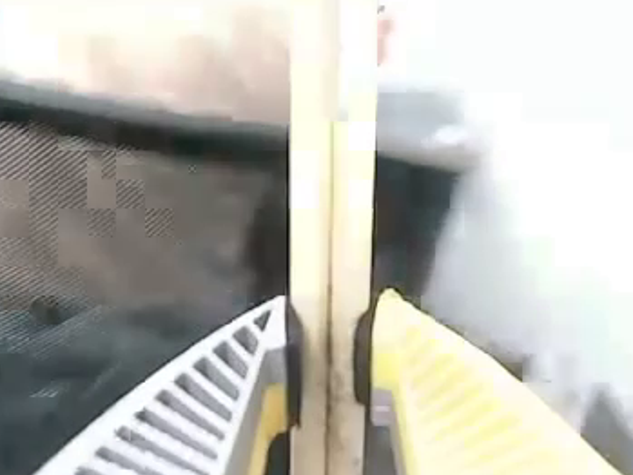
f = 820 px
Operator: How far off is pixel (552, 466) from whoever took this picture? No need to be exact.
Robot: 9 cm, roughly.
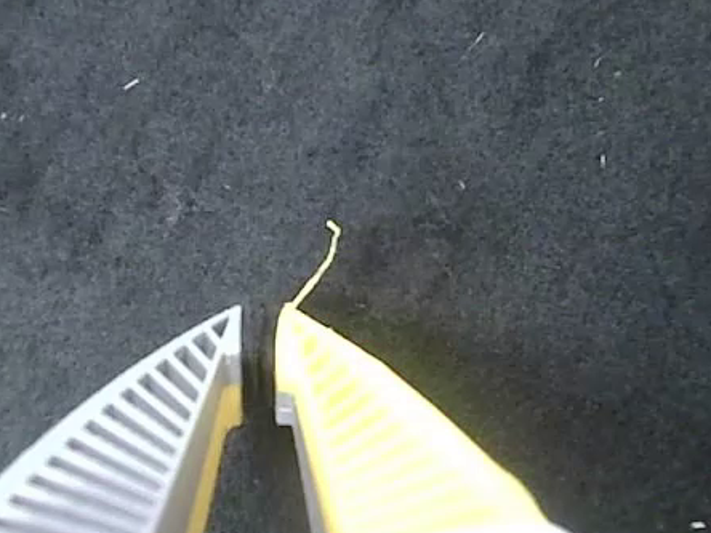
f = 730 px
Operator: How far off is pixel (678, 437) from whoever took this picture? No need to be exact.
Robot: 14 cm, roughly.
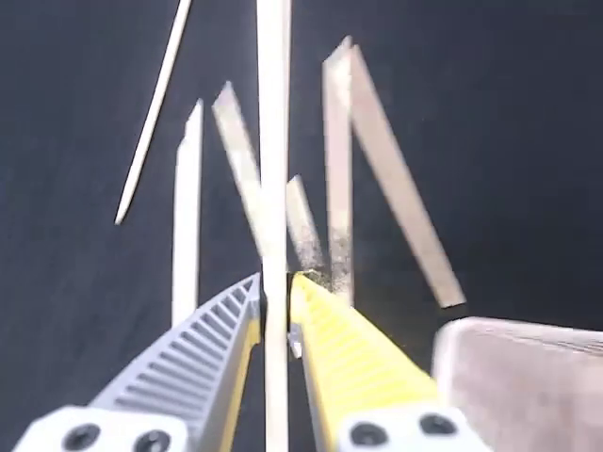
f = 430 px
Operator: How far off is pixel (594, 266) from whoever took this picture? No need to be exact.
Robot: 30 cm, roughly.
